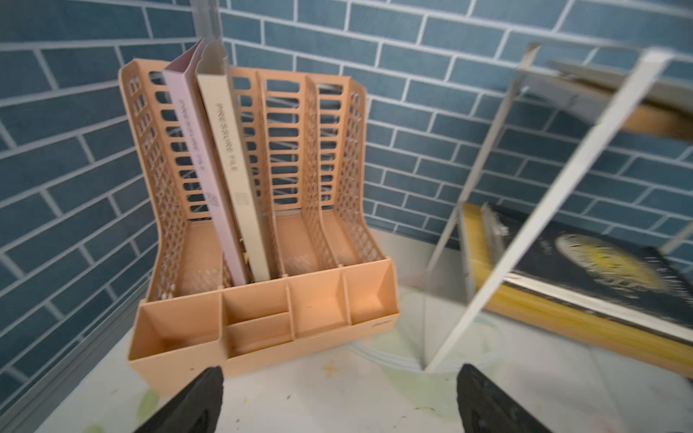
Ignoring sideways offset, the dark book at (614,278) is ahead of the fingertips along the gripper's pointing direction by 16.7 cm.
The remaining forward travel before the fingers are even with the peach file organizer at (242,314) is 19.5 cm.
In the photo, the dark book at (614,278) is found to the right of the gripper.
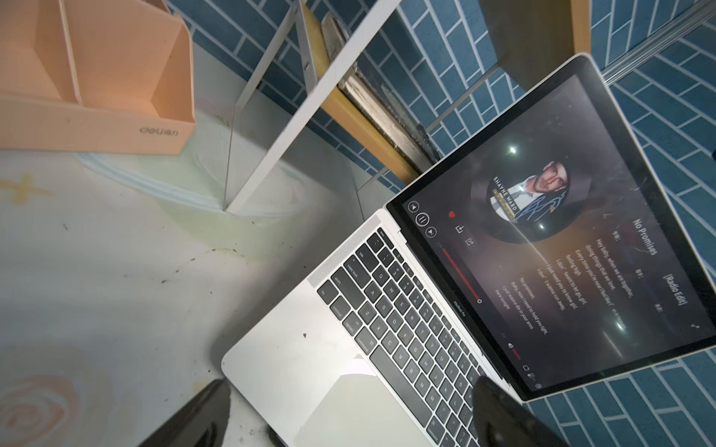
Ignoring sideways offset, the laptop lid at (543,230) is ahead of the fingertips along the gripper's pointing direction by 16.8 cm.
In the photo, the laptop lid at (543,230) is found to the right of the gripper.
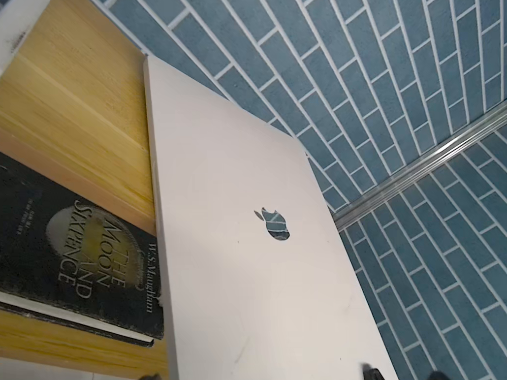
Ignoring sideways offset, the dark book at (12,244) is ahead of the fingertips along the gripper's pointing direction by 16.9 cm.
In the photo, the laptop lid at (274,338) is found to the left of the gripper.
